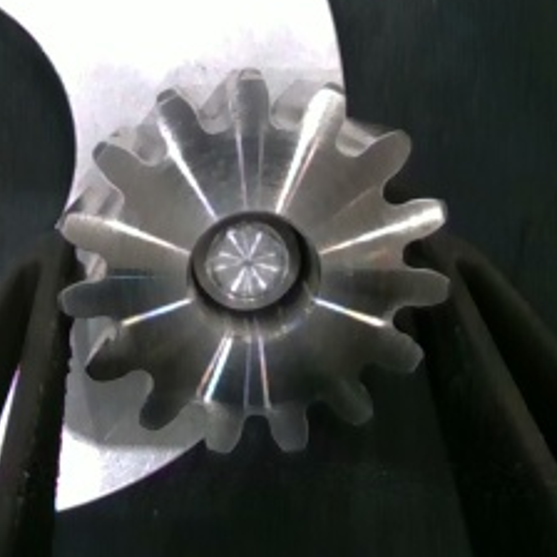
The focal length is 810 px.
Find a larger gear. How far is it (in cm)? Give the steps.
Pixel: (244, 292)
Opposite edges: (254, 73), (254, 414)
Size in the image = 414 - 73 = 341 px
Actual size ≈ 4.2 cm
Distance from the camera = focal length × actual size / size in the image = 810 × 4.2 / 341 = 10.0 cm
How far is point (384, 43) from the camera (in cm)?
13.0
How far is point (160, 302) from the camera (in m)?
0.100
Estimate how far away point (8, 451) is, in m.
0.083
